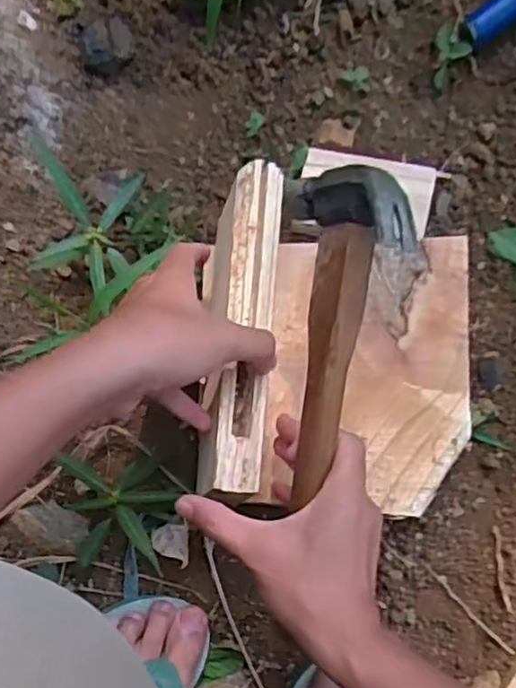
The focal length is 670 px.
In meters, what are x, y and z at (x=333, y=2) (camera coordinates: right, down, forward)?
(0.053, -0.257, 0.650)

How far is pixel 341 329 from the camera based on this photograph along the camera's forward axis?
40.0 cm

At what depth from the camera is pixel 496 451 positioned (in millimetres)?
532

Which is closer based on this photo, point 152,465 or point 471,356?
point 152,465

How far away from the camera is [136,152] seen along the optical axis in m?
0.598

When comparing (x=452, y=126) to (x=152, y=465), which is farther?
(x=452, y=126)

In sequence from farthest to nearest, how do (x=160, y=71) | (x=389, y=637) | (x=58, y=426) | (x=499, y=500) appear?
(x=160, y=71) → (x=499, y=500) → (x=389, y=637) → (x=58, y=426)

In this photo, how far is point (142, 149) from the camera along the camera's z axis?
60.0 centimetres

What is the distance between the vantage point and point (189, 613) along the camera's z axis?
468 millimetres

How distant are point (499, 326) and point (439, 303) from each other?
54 mm

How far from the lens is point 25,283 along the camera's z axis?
21.08 inches

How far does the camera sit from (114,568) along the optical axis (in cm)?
48.8

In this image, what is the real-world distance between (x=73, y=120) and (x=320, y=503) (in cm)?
37.9

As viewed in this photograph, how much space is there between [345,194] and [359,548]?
19.2 centimetres

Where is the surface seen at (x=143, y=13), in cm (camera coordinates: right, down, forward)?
(-9.7, -24.6, 61.5)

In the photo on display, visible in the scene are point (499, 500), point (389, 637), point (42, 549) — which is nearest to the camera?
point (389, 637)

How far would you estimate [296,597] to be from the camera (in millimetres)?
369

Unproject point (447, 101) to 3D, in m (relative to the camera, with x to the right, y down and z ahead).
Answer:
(0.145, -0.178, 0.637)

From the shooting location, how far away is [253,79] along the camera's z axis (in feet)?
2.063

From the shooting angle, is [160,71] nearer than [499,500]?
No

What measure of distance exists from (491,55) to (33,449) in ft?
1.667

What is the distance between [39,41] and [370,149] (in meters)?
0.274

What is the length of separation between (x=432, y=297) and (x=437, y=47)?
211 mm
